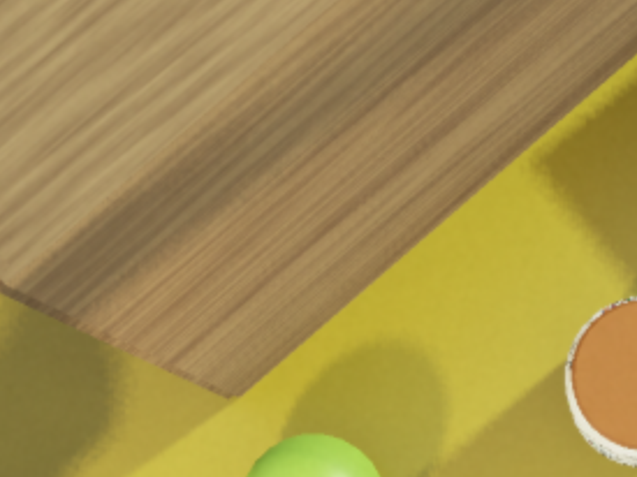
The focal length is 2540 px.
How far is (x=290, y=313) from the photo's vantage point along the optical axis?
133.6cm

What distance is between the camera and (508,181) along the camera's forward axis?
4.726 feet

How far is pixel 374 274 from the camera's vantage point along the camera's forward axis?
4.662ft

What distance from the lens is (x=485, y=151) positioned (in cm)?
135.1

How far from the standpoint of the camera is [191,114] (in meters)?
0.89

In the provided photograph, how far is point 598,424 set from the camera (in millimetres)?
1289
